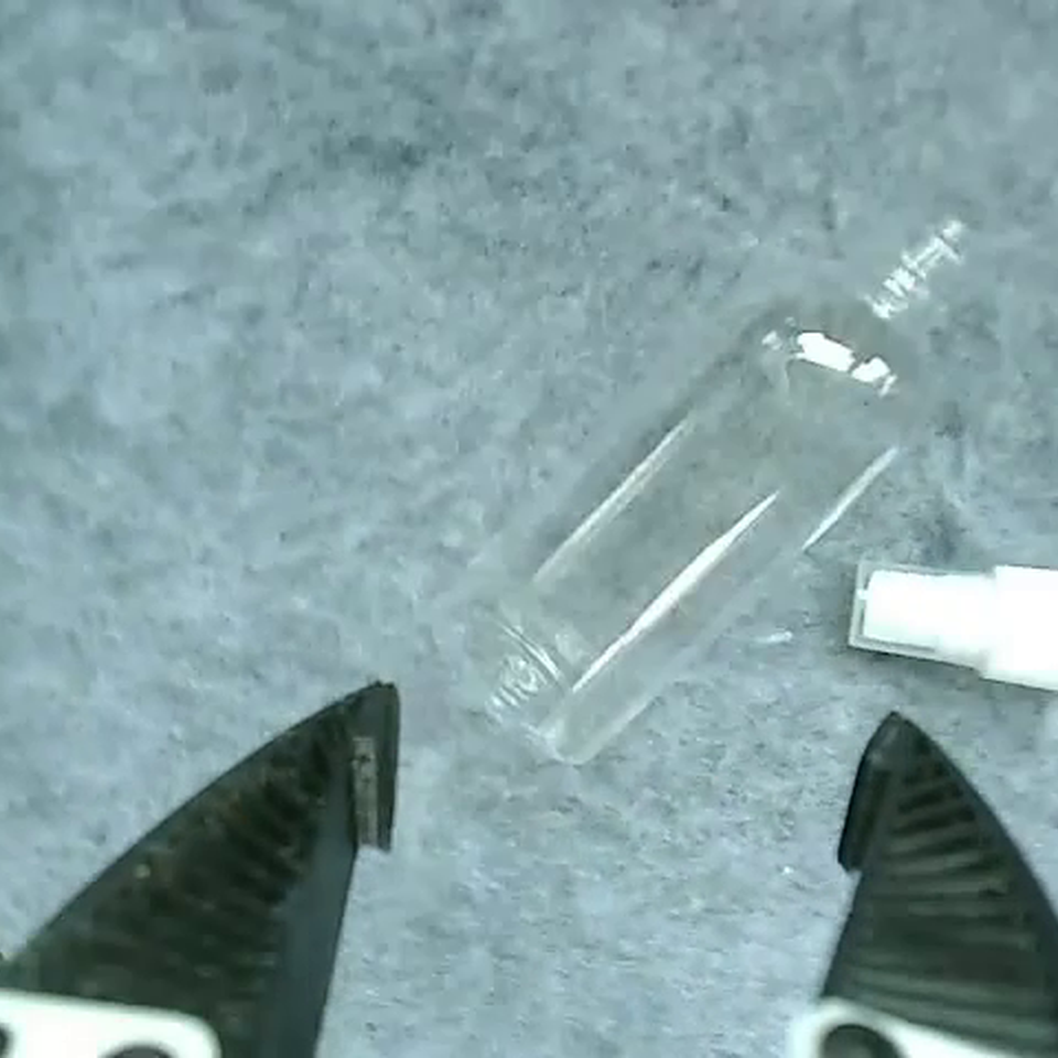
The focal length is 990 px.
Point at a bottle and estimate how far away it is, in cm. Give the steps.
Position in the image: (594, 600)
Edges: (484, 706), (965, 249)
Apparent size = √((965 - 484)² + (706 - 249)²) = 663 px
Real size ≈ 13.0 cm
Depth = focal length × real size / apparent size = 990 × 13.0 / 663 = 19.4 cm
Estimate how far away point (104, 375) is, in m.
0.197
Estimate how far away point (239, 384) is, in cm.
19.6
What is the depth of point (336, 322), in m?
0.191
